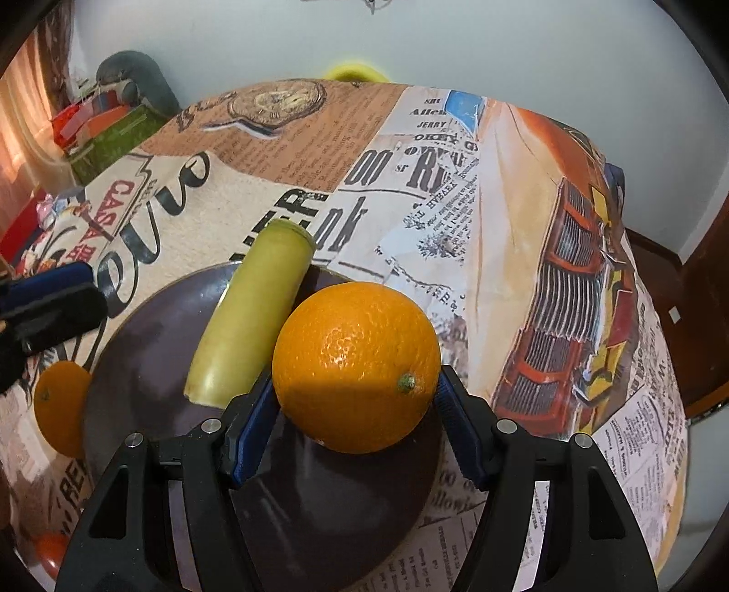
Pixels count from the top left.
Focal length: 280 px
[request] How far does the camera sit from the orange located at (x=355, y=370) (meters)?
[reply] 0.082
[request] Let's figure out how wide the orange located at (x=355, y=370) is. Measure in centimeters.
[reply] 5.9
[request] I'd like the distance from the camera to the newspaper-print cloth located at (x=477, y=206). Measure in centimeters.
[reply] 19.0
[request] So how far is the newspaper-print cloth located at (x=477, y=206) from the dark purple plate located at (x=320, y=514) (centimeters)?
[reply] 21.7
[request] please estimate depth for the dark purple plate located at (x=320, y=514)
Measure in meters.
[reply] 0.094
